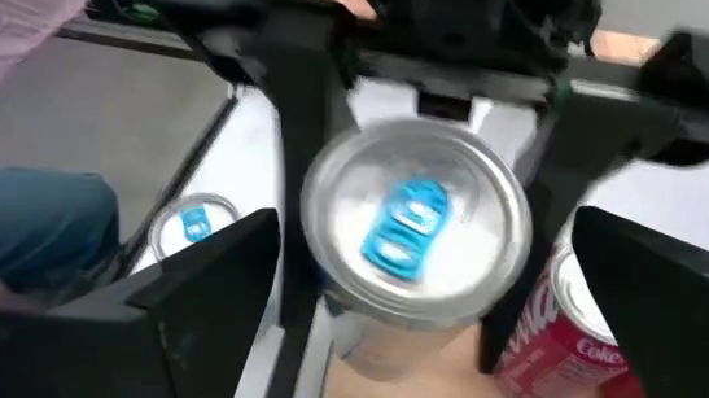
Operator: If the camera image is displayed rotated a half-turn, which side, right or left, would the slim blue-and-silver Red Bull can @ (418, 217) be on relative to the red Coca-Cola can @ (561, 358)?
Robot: right
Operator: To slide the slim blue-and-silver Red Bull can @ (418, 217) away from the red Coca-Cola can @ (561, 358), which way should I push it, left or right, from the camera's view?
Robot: left
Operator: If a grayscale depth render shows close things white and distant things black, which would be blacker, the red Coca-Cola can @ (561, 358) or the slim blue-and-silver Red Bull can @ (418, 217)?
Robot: the red Coca-Cola can
